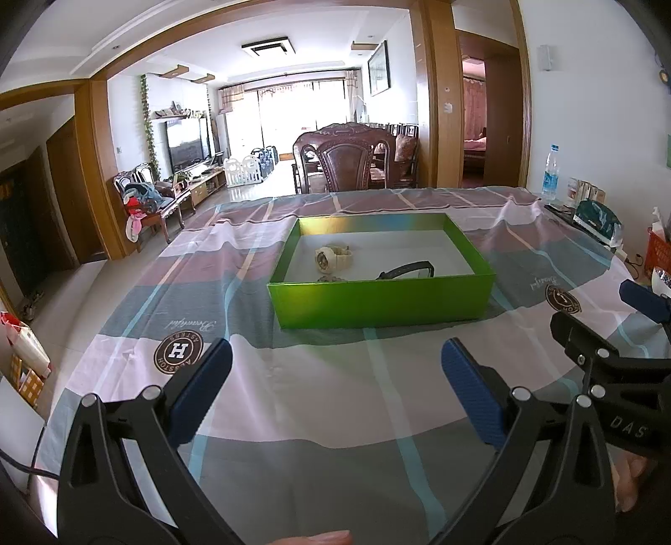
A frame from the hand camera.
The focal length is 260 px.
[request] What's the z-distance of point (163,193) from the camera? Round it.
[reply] ~272 cm
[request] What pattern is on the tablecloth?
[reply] The tablecloth has a plaid pattern of wide bands and stripes.
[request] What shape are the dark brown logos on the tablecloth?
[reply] Round
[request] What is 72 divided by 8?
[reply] Nine
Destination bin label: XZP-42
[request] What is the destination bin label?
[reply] XZP-42
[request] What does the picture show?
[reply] A gripper's black jaws face an open box holding a few small items on a cloth-covered table, with a living room behind.
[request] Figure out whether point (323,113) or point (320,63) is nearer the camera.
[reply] point (320,63)
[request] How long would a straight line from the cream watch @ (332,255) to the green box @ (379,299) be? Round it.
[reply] ~14 cm
